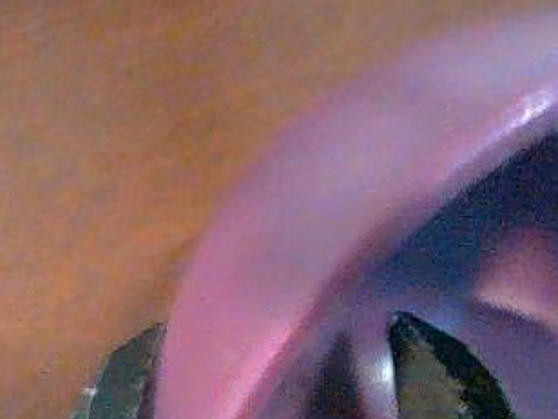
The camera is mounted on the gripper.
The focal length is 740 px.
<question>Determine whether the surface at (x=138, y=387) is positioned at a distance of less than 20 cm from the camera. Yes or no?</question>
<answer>yes</answer>
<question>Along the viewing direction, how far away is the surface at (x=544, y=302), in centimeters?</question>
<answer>12.8 cm</answer>
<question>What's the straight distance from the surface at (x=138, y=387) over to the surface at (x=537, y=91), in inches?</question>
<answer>2.0 in</answer>
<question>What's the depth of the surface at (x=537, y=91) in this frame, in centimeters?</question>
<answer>6.7 cm</answer>
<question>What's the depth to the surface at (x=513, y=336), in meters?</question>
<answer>0.128 m</answer>
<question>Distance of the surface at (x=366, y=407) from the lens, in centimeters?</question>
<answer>11.8 cm</answer>
